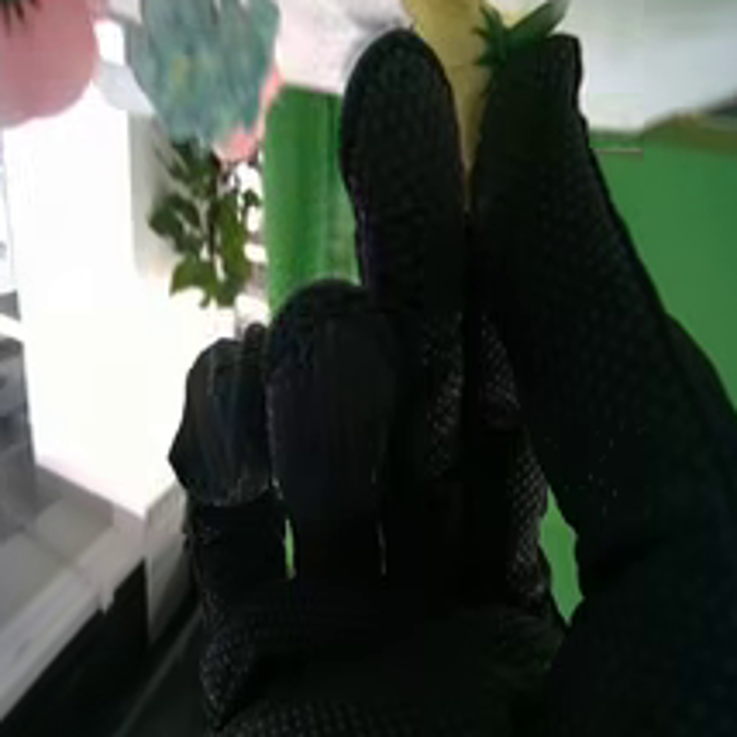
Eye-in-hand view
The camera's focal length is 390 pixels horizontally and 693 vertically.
Report the depth value at the surface at x=98, y=353. Tell me briefly.
Maybe 2.6 m.
How far from the surface at x=87, y=428 is the surface at x=714, y=211? Tell me briefly.
About 3.4 m apart.
What is the distance between the camera and the surface at x=232, y=201? Tell me briefly.
Close to 2.8 m.
Are the camera and the surface at x=94, y=191 less than 2 m apart? Reply YES or NO.
NO
Where along the depth axis is the surface at x=101, y=435, counting from the camera? Tell me briefly.
2.7 m from the camera.
From the camera, how far is the surface at x=115, y=332? Tell me briefly.
Maybe 2.6 m.
